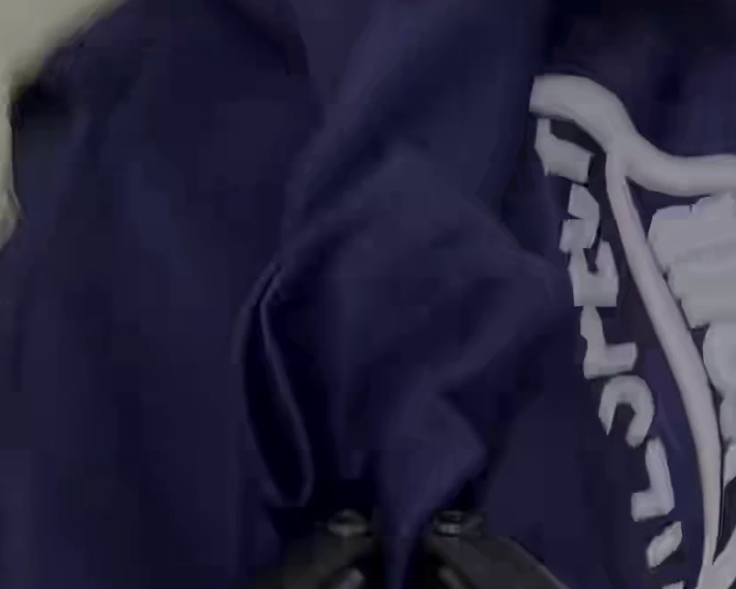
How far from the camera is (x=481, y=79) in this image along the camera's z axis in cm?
15.4

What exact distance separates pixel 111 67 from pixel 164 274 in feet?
0.28

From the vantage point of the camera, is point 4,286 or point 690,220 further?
point 690,220

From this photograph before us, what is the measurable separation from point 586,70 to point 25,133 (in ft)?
0.69

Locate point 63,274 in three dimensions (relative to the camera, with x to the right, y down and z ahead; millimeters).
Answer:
(-89, -5, 134)

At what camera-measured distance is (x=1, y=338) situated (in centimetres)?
12.8

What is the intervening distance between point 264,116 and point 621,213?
121 mm

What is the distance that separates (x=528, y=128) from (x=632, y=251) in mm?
54

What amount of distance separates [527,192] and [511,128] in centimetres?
2.2

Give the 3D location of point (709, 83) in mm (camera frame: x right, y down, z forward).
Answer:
(151, -94, 181)

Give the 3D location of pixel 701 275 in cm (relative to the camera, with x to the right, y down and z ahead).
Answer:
(11.1, -0.6, 14.7)

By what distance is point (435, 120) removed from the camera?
14.6 centimetres

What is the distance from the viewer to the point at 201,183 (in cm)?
14.6

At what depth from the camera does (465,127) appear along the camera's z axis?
0.15m

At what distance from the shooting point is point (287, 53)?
16.5 centimetres

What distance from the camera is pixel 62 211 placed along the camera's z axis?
0.461 feet

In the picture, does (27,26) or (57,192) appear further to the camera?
(27,26)

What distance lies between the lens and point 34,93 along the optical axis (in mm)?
156

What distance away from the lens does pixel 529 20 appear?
0.543 ft

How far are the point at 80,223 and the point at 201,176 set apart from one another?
40 mm

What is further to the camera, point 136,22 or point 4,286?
point 136,22
